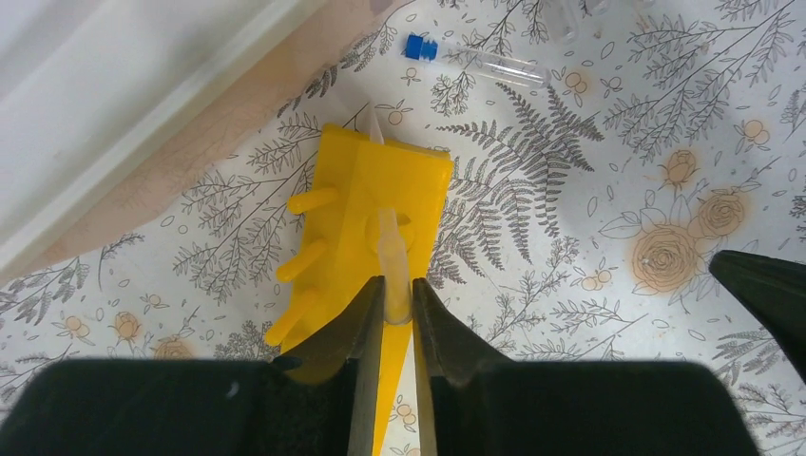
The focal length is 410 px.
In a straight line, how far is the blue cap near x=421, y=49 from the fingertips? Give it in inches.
5.8 inches

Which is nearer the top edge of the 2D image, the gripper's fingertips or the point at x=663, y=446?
the gripper's fingertips

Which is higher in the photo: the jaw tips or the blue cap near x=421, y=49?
the blue cap near x=421, y=49

